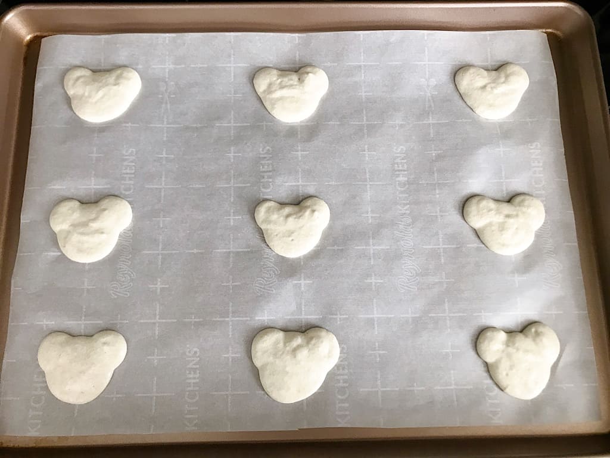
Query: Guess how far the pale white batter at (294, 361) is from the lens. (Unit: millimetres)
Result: The pale white batter at (294, 361) sits about 523 millimetres away.
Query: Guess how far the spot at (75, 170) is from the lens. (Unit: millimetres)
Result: The spot at (75, 170) sits about 562 millimetres away.
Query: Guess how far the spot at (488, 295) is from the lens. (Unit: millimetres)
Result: The spot at (488, 295) sits about 542 millimetres away.
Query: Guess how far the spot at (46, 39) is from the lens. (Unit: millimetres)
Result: The spot at (46, 39) sits about 588 millimetres away.
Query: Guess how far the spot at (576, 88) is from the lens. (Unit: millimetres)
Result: The spot at (576, 88) sits about 590 millimetres away.
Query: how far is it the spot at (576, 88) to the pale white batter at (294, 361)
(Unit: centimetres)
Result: 28.9 centimetres or so.
